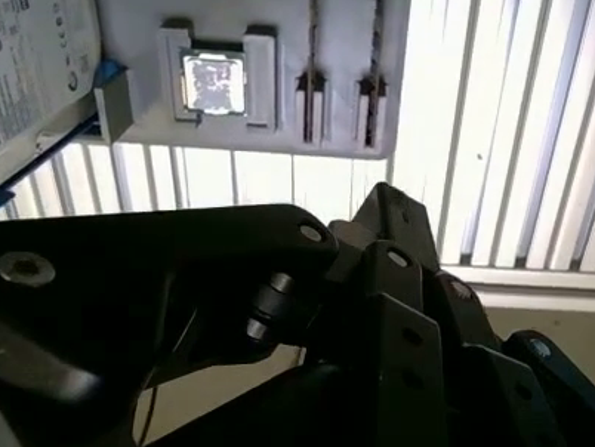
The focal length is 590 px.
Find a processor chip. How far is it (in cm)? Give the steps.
Location: (212, 74)
Edge pixels: (213, 54), (213, 114)
Span in pixels = 114 − 54 = 60 px
Actual span ≈ 3.4 cm
Distance from the camera = focal length × actual span ÷ span in pixels = 590 × 3.4 ÷ 60 = 33.4 cm
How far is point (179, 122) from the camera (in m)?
0.347
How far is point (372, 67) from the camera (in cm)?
33.8
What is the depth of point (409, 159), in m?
0.376
